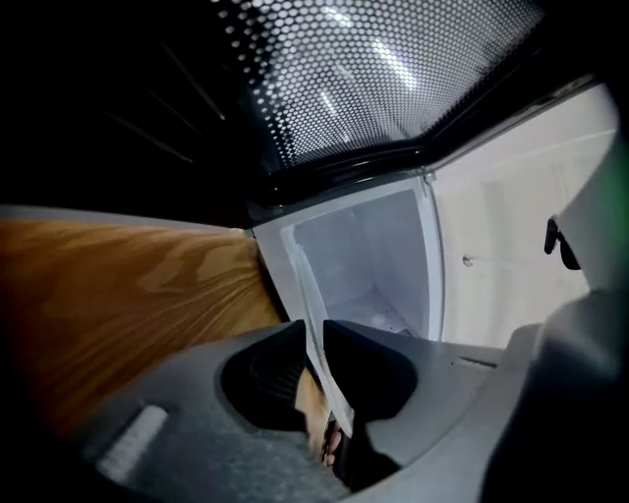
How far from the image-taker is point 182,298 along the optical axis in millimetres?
66

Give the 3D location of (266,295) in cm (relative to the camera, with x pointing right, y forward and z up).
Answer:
(-6.0, 17.8, -6.0)

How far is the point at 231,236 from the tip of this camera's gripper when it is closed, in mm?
116

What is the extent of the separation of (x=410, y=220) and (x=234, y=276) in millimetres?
233

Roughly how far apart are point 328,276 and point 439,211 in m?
0.332

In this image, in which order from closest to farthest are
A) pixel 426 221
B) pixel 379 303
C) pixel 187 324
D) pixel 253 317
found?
1. pixel 187 324
2. pixel 253 317
3. pixel 426 221
4. pixel 379 303

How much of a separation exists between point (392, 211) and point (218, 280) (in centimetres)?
26.1

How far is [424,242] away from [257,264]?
0.224m

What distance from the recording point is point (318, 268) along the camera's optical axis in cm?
43.7

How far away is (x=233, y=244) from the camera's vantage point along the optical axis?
13.9 centimetres

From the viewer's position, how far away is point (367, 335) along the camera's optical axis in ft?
0.227

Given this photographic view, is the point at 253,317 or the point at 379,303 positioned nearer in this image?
the point at 253,317

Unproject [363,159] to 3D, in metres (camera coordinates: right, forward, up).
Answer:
(0.036, 0.097, 0.066)

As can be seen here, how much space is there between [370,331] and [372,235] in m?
0.321

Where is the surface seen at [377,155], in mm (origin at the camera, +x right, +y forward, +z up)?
(48, 96, 70)

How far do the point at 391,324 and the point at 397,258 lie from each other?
15.4 centimetres

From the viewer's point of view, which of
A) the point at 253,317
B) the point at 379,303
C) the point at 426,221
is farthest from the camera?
the point at 379,303

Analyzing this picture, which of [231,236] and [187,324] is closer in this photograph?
[187,324]

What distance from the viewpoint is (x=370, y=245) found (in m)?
0.394

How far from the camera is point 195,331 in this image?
0.066 meters

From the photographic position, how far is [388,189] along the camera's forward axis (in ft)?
0.505

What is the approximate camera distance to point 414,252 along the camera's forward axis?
0.681 ft

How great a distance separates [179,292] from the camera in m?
0.066

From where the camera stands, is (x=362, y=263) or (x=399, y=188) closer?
(x=399, y=188)

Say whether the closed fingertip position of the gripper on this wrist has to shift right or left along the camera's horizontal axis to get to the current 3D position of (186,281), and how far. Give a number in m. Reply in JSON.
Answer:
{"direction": "left", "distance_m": 0.086}

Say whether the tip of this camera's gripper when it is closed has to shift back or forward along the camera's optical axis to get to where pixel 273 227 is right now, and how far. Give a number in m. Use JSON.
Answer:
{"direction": "forward", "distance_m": 0.045}

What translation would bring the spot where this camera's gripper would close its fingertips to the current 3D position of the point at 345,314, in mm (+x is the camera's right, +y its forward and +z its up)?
(79, 274, -131)
